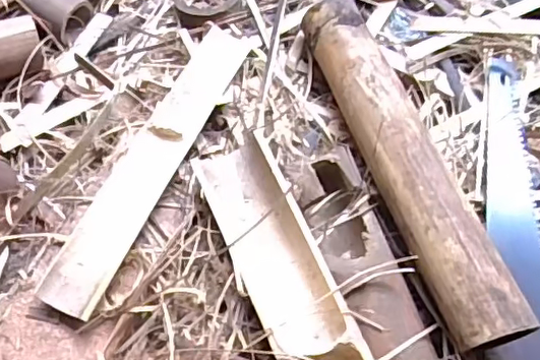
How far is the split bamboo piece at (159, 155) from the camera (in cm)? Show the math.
Opposite edges: (230, 32), (56, 310)
Actual size ~ 37.1 cm
Size in the image = sqrt((230 - 56)**2 + (310 - 32)**2) = 328 px
Focal length ~ 590 px
Distance from the camera = focal length * actual size / size in the image = 590 * 37.1 / 328 = 66.7 cm
